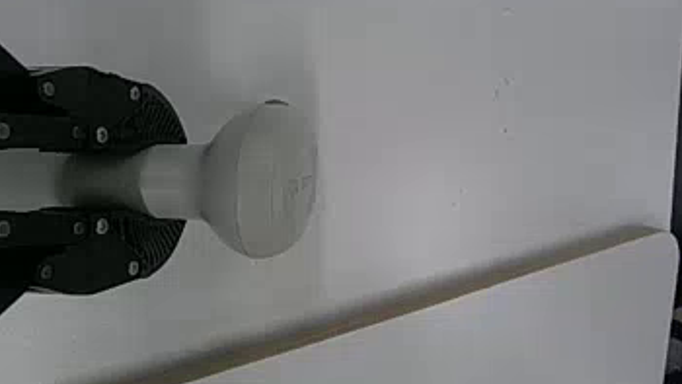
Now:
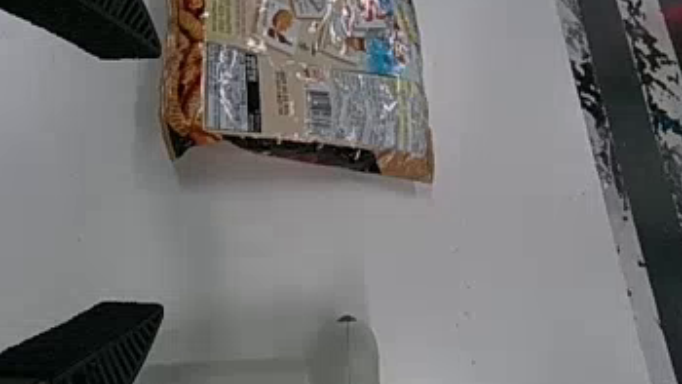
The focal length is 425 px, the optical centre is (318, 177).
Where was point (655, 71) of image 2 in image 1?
out of view
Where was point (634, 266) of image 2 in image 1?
[666, 79]
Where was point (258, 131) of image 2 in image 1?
out of view
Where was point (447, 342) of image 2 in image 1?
[481, 108]
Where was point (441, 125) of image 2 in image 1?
out of view
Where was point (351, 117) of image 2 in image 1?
out of view
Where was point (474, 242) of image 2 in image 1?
[527, 2]
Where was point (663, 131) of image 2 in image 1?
out of view
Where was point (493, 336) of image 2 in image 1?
[531, 106]
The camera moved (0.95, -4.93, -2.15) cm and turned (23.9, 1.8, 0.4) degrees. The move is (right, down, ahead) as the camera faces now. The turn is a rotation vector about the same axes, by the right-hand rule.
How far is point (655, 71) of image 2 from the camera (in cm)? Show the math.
Match in image 1: out of view, so can't triangulate
Depth ≈ 208.7 cm
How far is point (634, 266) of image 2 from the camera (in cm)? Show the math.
Match in image 1: (666, 79)
Lens distortion: small
Without the rotation = (666, 79) rotated by (-23.9, -1.8, -0.4) degrees = (641, 257)
Parallax in y = 257 - 266 = -9 px, too small to triangulate
Depth ≈ 162.9 cm
